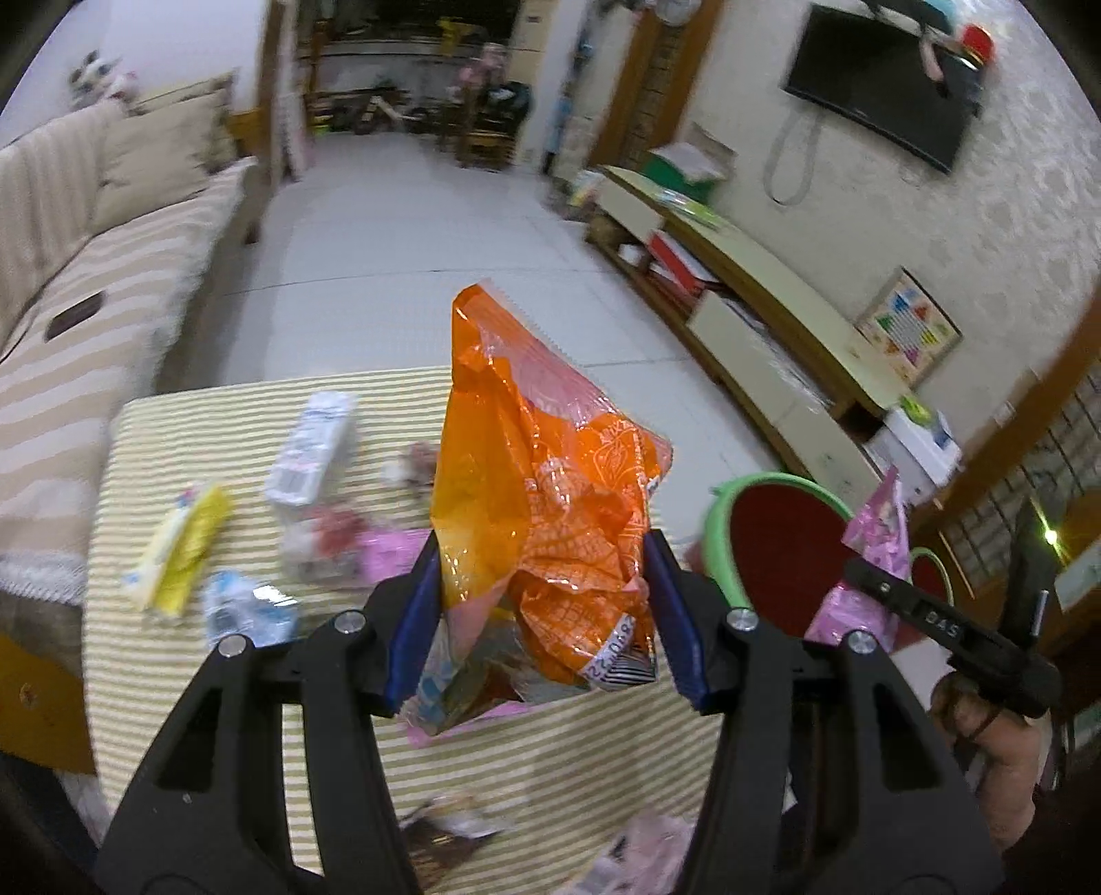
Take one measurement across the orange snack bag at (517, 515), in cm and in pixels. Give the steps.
Physical span ≈ 5.7 cm
Edge pixels: (431, 505), (645, 531)
Span in the image = sqrt((645 - 431)^2 + (531 - 505)^2) = 216 px
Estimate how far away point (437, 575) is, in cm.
9.7
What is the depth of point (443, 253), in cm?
154.8
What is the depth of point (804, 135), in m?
1.10
